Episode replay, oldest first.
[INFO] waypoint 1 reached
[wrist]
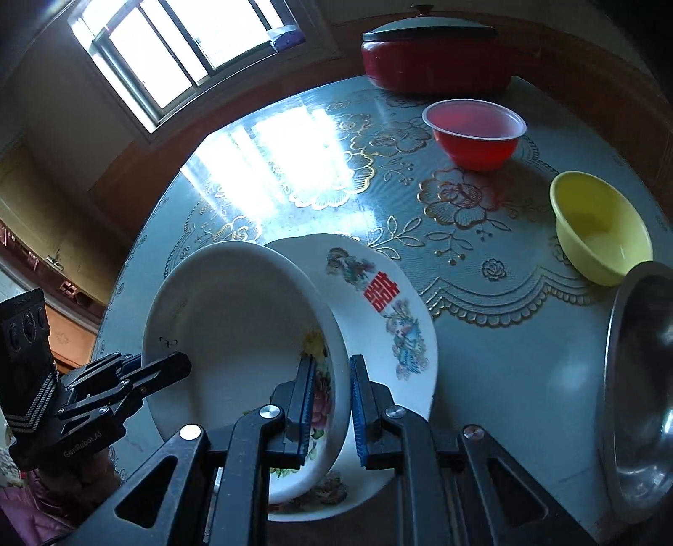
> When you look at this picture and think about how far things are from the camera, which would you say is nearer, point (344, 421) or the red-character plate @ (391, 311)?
Point (344, 421).
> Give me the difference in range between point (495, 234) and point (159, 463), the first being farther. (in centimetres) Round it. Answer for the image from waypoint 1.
Roughly 14 centimeters.
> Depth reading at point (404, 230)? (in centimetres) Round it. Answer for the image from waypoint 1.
Roughly 22 centimeters.
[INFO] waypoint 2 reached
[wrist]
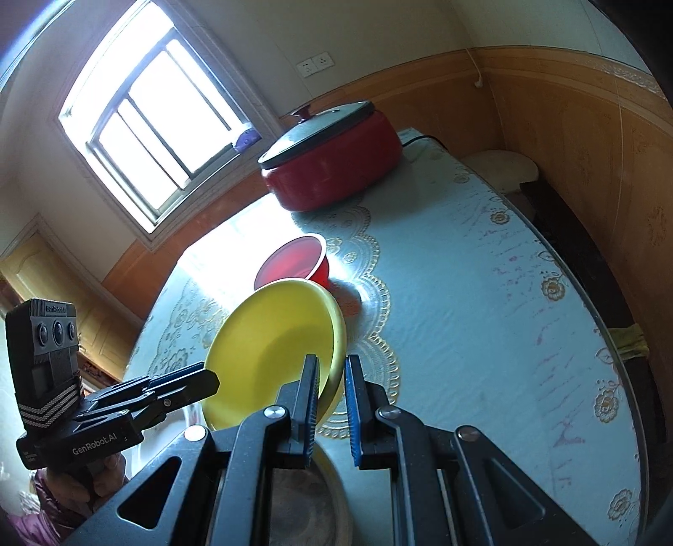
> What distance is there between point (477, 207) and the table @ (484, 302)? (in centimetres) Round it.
Roughly 16 centimeters.
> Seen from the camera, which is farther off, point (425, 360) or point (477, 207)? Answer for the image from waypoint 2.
Point (477, 207).
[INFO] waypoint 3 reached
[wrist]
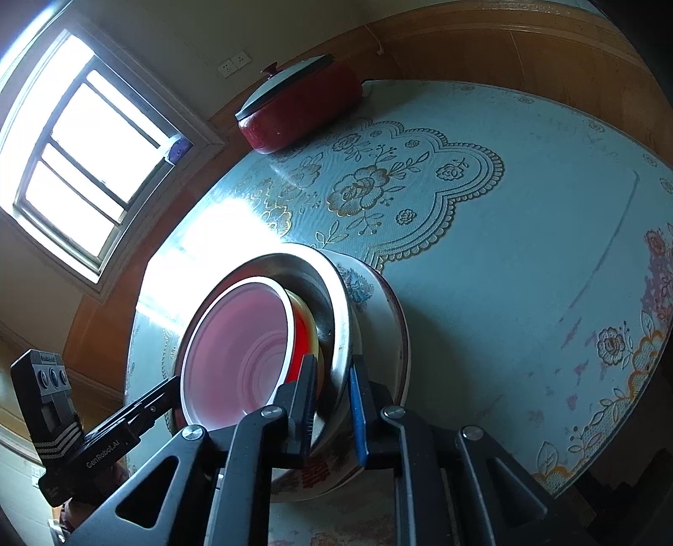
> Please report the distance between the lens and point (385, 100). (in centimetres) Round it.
Roughly 43 centimeters.
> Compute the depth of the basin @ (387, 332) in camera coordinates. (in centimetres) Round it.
Roughly 14 centimeters.
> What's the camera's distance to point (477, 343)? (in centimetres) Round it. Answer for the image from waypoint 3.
Roughly 15 centimeters.
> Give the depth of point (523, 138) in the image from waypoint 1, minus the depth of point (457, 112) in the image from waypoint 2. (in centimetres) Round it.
-77 centimeters.
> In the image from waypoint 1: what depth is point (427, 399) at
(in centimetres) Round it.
Roughly 11 centimeters.
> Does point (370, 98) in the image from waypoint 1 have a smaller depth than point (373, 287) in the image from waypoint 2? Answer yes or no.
No.
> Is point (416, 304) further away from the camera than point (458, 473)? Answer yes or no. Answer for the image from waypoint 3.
Yes.
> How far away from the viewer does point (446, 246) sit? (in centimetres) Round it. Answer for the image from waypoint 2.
Roughly 29 centimeters.
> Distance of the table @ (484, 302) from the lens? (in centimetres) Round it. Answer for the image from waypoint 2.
Roughly 22 centimeters.
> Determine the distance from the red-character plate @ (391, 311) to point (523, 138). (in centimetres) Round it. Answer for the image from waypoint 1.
Roughly 33 centimeters.
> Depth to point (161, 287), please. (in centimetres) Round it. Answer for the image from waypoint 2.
Roughly 200 centimeters.
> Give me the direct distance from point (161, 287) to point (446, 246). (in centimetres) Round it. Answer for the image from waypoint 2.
Roughly 241 centimeters.
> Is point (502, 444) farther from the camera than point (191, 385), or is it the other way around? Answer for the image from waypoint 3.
Point (191, 385).
